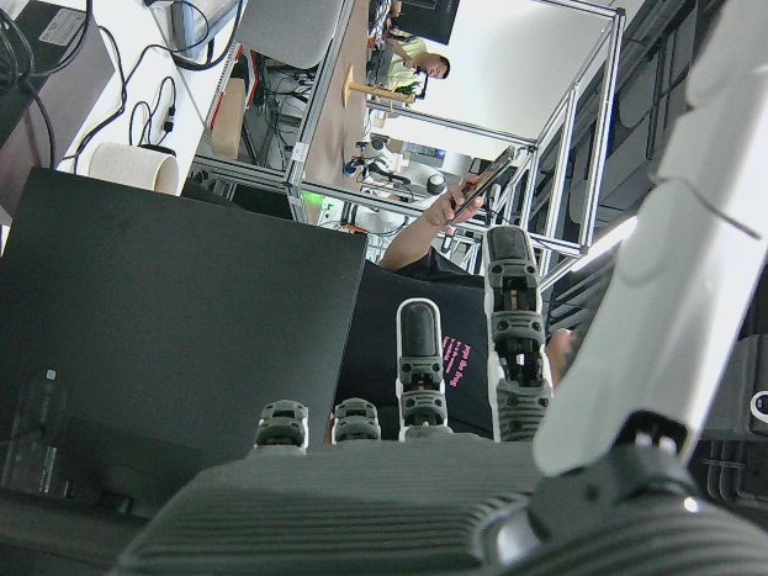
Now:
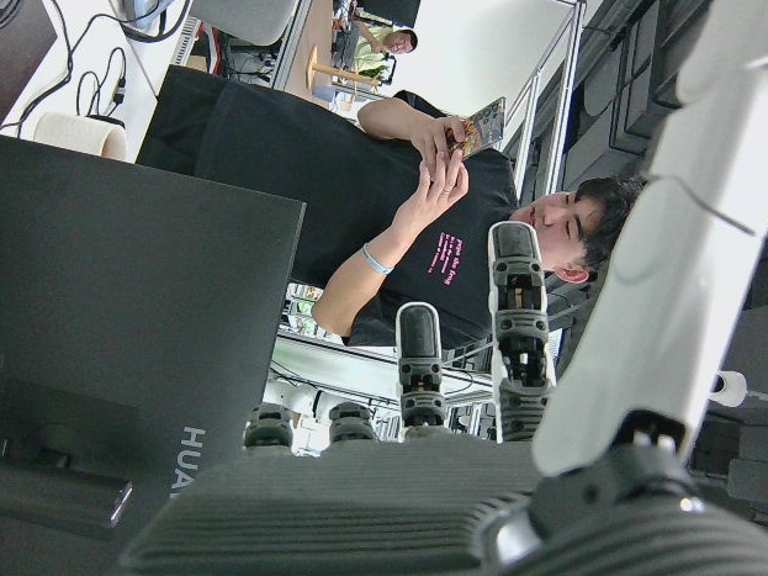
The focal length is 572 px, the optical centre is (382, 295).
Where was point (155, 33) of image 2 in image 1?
[204, 61]
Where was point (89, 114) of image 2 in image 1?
[141, 143]
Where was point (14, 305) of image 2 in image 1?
[76, 343]
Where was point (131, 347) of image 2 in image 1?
[192, 386]
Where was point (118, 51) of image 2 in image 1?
[169, 80]
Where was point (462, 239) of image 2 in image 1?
hidden
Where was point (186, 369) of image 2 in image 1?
[247, 409]
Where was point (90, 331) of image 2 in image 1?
[151, 369]
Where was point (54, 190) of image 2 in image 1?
[116, 227]
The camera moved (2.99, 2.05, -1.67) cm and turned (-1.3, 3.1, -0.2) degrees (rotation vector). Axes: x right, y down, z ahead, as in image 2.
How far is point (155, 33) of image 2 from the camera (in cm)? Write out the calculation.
Match in image 1: (204, 61)
Lens distortion: small
Without the rotation = (204, 61) rotated by (1.3, -3.1, 0.2) degrees = (168, 40)
Disparity in x = 168 - 155 = 13 px
Pixels from centre = 168 - 382 = -214 px
Depth = (focal length × move right - pixels from centre × move ahead) / disparity = (572 × 2.99 - (-214) × (-1.67)) / 13 = (1710.28 - 357.38) / 13 = 1352.9 / 13 = 104.1 cm
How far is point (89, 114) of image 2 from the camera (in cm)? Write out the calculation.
Match in image 1: (141, 143)
Lens distortion: small
Without the rotation = (141, 143) rotated by (1.3, -3.1, 0.2) degrees = (103, 124)
Disparity in x = 103 - 89 = 14 px
Pixels from centre = 103 - 382 = -279 px
Depth = (focal length × move right - pixels from centre × move ahead) / disparity = (572 × 2.99 - (-279) × (-1.67)) / 14 = (1710.28 - 465.93) / 14 = 1244.35 / 14 = 88.9 cm
